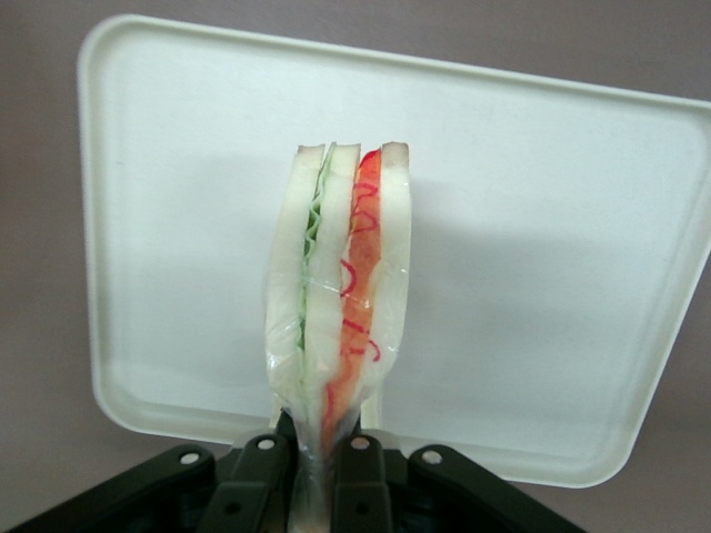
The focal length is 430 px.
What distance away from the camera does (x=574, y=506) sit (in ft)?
1.070

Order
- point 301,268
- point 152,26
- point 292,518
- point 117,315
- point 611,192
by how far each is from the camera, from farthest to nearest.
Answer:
1. point 117,315
2. point 611,192
3. point 152,26
4. point 301,268
5. point 292,518

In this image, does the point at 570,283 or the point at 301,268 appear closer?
the point at 301,268

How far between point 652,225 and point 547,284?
0.236 feet

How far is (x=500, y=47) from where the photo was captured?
24.0 centimetres

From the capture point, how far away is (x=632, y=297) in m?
0.279

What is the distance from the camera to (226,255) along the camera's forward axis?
0.911 ft

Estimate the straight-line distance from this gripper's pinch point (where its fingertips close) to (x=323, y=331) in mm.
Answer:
45

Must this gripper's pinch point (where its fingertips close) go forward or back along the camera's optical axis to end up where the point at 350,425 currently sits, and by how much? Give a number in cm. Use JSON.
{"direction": "back", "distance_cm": 3.4}

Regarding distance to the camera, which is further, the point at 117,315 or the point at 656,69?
the point at 117,315

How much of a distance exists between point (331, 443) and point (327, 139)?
7.24 inches

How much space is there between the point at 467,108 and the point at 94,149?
225 millimetres

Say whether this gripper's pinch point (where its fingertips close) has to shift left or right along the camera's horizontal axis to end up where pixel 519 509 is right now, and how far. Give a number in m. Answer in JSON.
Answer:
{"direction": "right", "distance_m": 0.046}

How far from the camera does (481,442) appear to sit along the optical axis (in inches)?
12.33

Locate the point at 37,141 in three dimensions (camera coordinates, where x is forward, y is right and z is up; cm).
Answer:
(26.2, -19.7, 8.0)

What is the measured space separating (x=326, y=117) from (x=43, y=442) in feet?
1.046

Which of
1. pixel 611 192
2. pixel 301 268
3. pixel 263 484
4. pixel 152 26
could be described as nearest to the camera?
pixel 263 484

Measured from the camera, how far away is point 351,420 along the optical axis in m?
0.132

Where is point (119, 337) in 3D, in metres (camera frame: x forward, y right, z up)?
(0.296, -0.165, -0.045)

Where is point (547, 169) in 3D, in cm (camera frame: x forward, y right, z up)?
(25.8, 11.3, 6.2)

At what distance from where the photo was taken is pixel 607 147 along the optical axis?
0.831 ft

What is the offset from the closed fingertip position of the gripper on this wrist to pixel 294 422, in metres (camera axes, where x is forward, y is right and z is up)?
(-0.034, -0.007, 0.007)

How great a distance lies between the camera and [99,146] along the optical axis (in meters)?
0.260

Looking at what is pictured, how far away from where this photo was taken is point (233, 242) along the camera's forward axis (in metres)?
0.275

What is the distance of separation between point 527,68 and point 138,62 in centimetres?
22.2

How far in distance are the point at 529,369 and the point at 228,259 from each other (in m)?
0.216

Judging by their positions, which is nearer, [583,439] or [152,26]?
[152,26]
